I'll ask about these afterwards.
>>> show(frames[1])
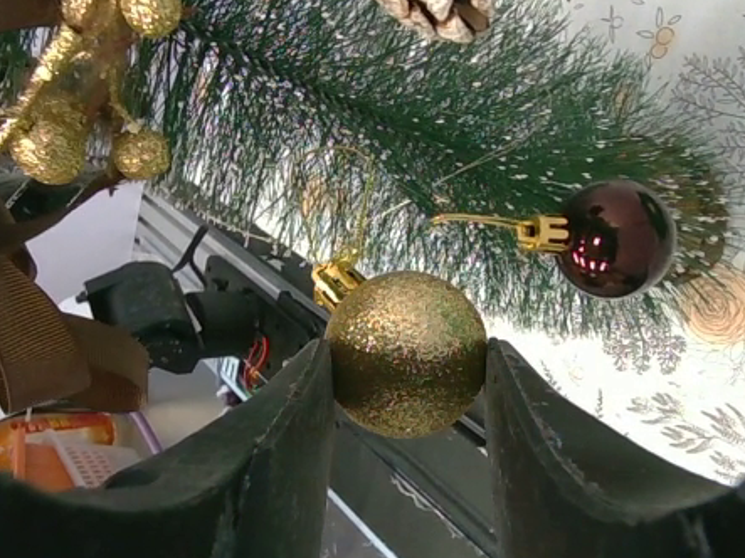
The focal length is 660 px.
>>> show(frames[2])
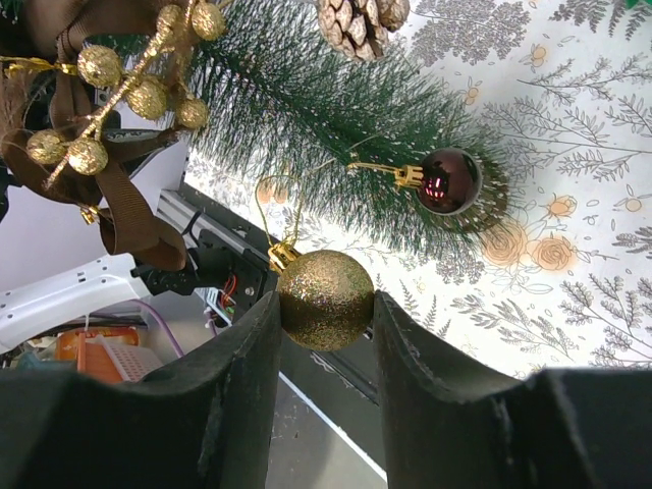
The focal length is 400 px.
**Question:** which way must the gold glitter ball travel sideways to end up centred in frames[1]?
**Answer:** Right.

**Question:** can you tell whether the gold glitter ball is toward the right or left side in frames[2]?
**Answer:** Left.

